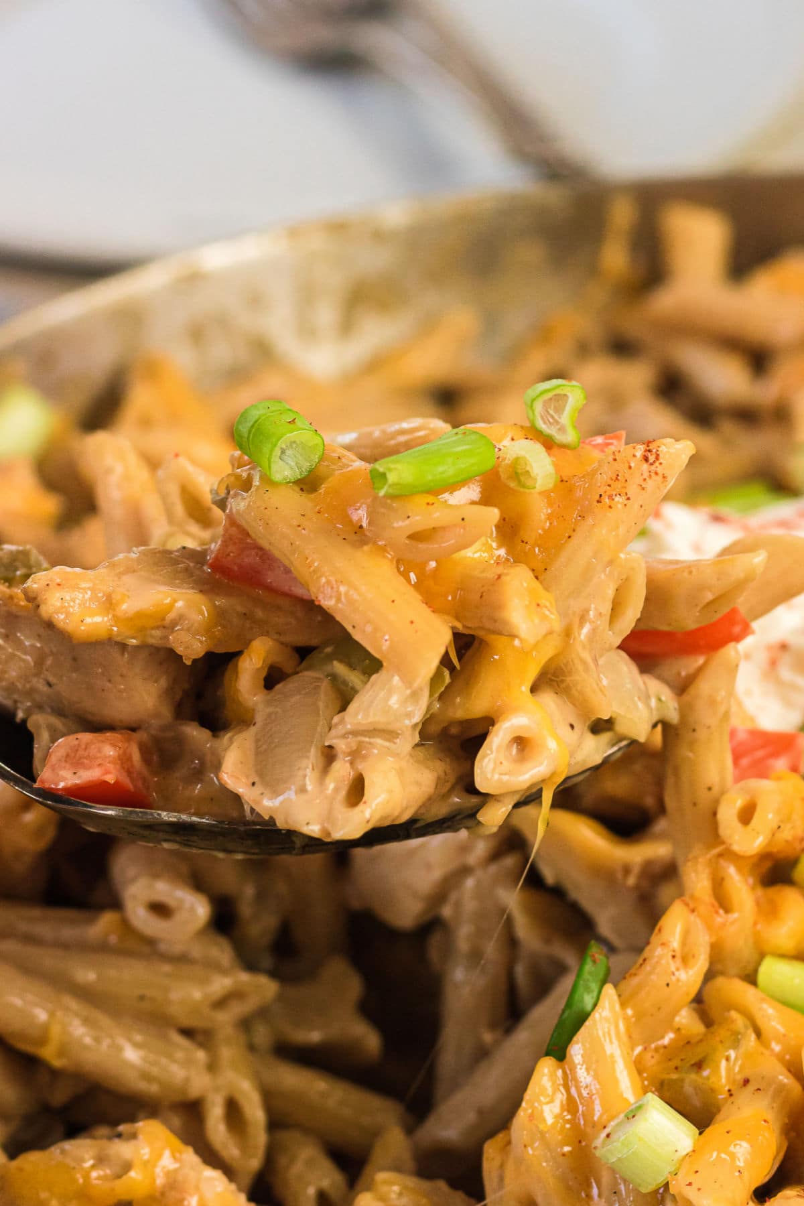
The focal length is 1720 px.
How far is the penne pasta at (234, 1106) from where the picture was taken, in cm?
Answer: Approximately 26.0 centimetres.
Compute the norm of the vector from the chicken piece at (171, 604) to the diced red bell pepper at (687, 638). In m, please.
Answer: 0.077 metres or so.
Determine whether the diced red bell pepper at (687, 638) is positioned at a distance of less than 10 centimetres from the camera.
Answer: No
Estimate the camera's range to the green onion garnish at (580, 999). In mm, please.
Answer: Somewhere near 238 millimetres.
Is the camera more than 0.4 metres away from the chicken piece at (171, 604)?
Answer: No
